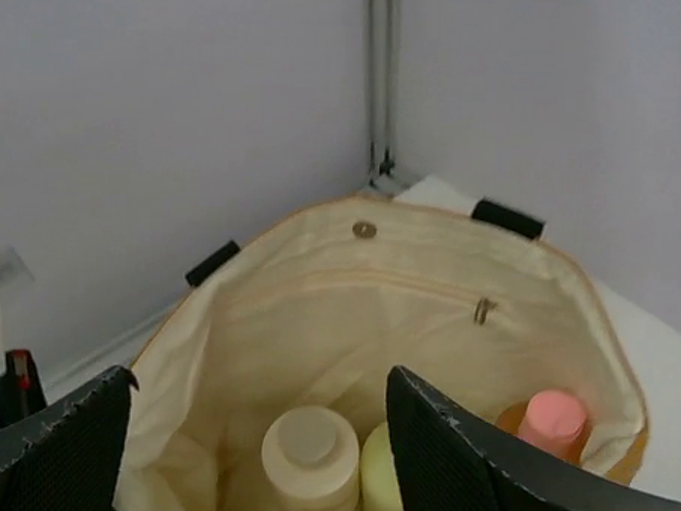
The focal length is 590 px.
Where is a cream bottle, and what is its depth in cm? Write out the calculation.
Location: (311, 475)
Opposite edges: (268, 479), (361, 476)
Span in pixels = √((361 − 268)² + (479 − 476)²) = 93 px
Real span ≈ 6.5 cm
Distance from the camera = focal length × real span / span in pixels = 590 × 6.5 / 93 = 41.2 cm
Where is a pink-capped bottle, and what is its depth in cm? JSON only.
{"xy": [554, 420], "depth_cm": 33.3}
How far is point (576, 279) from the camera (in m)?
0.27
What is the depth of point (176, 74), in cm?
58.2
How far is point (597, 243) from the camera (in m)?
0.59
